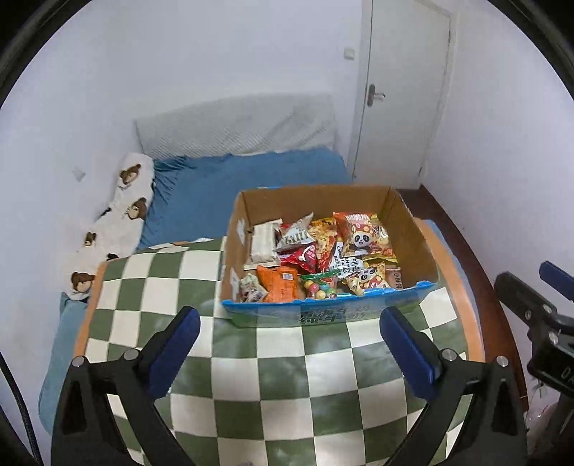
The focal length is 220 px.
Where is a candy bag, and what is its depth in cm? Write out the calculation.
Position in the image: (280, 280)
Edge pixels: (261, 284), (296, 284)
Size in pixels = 296 - 261 = 35 px
Real size: about 5.9 cm
Depth = focal length * real size / size in pixels = 220 * 5.9 / 35 = 37.1 cm
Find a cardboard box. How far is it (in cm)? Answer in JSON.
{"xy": [255, 206], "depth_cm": 45.0}
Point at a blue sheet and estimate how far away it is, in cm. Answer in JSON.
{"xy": [196, 191], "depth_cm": 117.8}
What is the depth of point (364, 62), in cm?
108.0
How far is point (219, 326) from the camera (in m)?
0.343
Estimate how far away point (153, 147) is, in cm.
133.4
